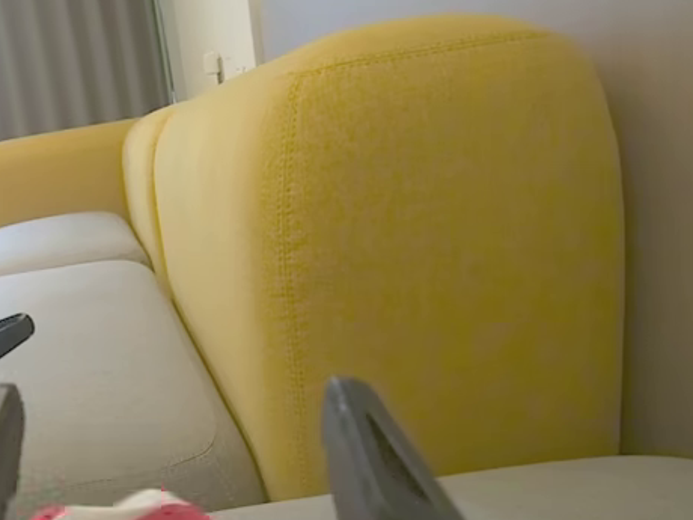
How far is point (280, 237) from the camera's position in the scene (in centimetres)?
59.8

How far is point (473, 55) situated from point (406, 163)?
98mm

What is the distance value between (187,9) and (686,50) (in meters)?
2.45

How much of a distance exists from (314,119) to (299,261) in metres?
0.11

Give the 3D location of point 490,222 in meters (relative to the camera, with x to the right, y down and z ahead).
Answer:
(0.106, -0.027, 0.620)

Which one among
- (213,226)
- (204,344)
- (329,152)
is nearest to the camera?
(329,152)

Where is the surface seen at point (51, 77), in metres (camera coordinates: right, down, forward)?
(-1.419, -0.906, 3.521)

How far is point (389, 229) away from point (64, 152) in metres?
2.45

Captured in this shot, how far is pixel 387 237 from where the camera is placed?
59.8cm

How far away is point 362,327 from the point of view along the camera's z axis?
606mm

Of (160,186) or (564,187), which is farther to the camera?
(160,186)

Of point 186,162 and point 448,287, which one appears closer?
point 448,287

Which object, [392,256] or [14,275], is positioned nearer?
[392,256]

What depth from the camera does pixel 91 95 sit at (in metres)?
3.59

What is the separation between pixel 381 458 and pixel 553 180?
1.867 ft

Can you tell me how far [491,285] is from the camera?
62.9cm

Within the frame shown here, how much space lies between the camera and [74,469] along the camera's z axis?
2.025 ft

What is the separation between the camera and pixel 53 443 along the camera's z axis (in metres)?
0.64

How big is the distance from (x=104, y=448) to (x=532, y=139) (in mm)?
441

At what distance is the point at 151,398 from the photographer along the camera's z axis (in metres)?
0.75

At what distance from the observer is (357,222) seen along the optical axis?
59.1cm

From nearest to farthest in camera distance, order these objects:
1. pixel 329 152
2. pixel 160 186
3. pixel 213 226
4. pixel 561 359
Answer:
1. pixel 329 152
2. pixel 561 359
3. pixel 213 226
4. pixel 160 186

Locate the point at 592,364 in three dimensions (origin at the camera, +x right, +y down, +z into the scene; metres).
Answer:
(0.200, 0.089, 0.676)
